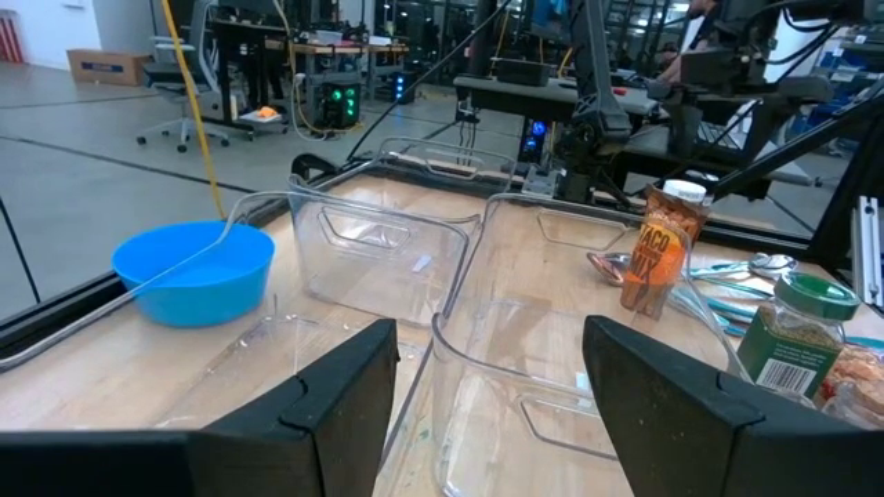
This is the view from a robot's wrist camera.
Input: If the photo were rotated 180 degrees, which side would the blue bowl at [213, 289] end up on, right or left?
Output: right
Input: If the jar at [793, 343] were shoved to the right across the picture, would it head toward the middle or the edge?
Output: the edge
